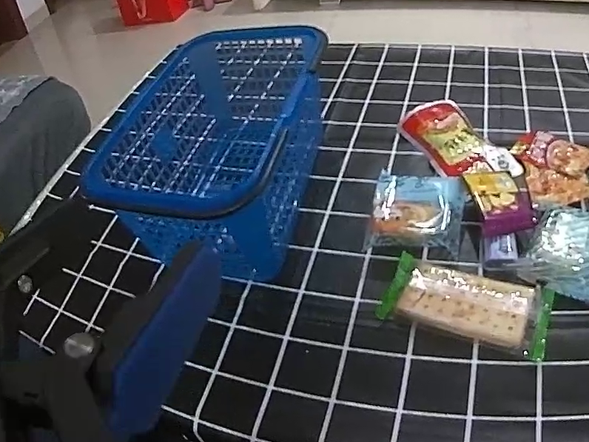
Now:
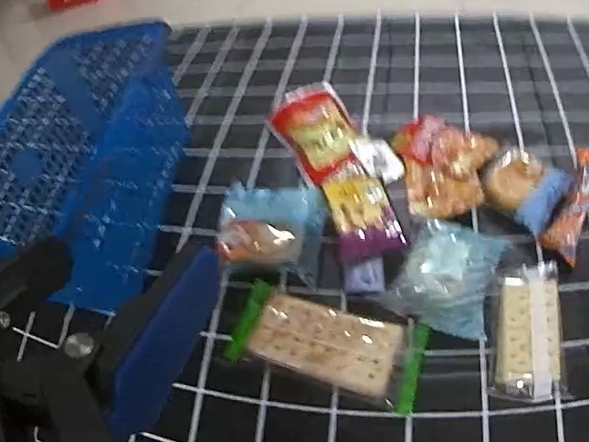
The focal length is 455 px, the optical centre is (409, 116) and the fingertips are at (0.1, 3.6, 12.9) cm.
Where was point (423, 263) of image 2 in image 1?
[552, 237]
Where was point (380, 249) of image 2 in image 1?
[514, 227]
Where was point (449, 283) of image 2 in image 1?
[577, 250]
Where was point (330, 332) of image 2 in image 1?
[473, 292]
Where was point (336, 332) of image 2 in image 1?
[478, 292]
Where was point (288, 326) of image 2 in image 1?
[435, 288]
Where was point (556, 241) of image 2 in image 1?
out of view
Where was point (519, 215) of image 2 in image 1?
out of view
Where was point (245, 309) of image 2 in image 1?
[394, 276]
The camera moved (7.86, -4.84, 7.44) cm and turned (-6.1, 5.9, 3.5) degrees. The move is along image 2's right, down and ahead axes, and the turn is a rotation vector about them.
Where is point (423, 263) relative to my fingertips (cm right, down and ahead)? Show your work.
Same point in image 1: (552, 237)
Lens distortion: small
With the camera's turn undone = (552, 237) rotated by (6.1, -5.9, -3.5) degrees = (505, 177)
Shift in y = 177 − 263 = -86 px
Pixels from centre = 177 − 116 = 61 px
Depth = (focal length × move down − pixels from centre × move ahead) ÷ shift = (455 × (-4.84) − 61 × 7.44) ÷ (-86) = (-2202.2 − 453.84) ÷ (-86) = -2656.04 ÷ (-86) = 30.9 cm
Right of the camera ≈ 1.0 cm
Down from the camera ≈ 10.3 cm
From the fingertips = (right, down, depth) − fingertips = (1.0, 10.3, 30.9) − (0.1, 3.6, 12.9) = (0.9, 6.7, 18.0) cm
Between the fingers? no
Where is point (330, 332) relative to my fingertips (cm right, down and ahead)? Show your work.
Same point in image 1: (473, 292)
Lens distortion: too large to triangulate
Estimated depth ≈ 29.1 cm
Right of the camera ≈ -5.6 cm
Down from the camera ≈ 15.2 cm
From the fingertips = (right, down, depth) − fingertips = (-5.6, 15.2, 29.1) − (0.1, 3.6, 12.9) = (-5.7, 11.6, 16.2) cm
Between the fingers? no
